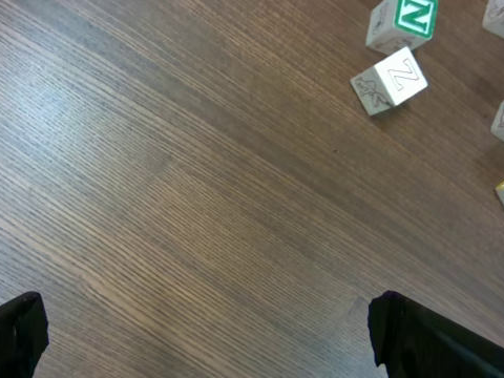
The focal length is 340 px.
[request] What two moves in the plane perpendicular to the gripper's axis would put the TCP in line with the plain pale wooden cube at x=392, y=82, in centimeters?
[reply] Shift 11.8 cm to the right and 3.7 cm up.
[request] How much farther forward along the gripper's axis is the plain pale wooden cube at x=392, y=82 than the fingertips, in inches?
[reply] Approx. 6.4 in.
